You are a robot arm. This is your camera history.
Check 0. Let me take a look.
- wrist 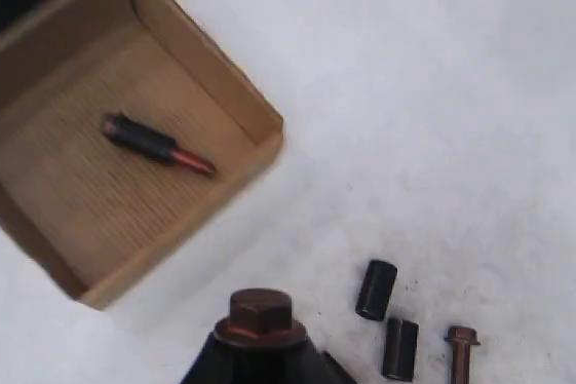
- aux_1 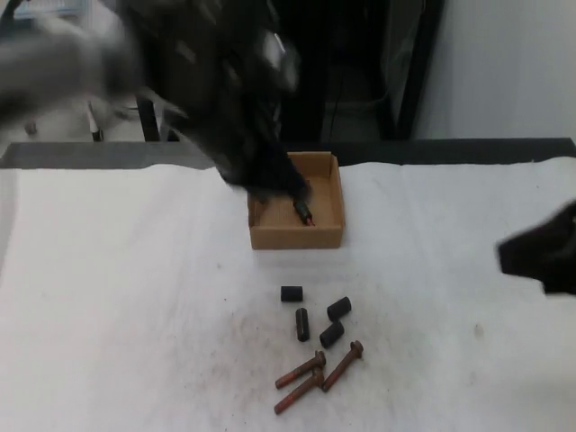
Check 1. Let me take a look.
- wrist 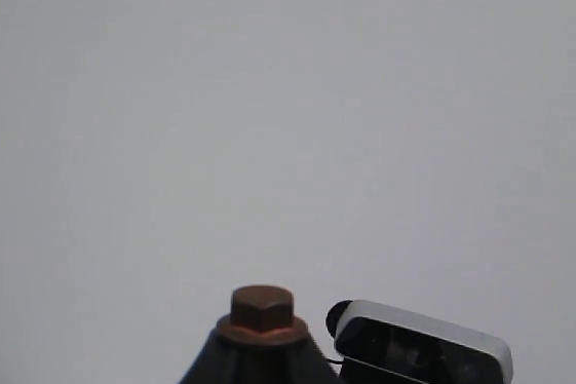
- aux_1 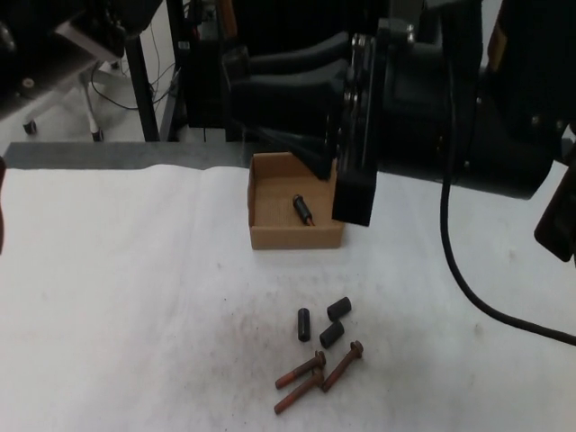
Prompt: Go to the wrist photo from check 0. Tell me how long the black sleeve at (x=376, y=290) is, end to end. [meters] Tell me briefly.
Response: Roughly 0.036 meters at its longest.

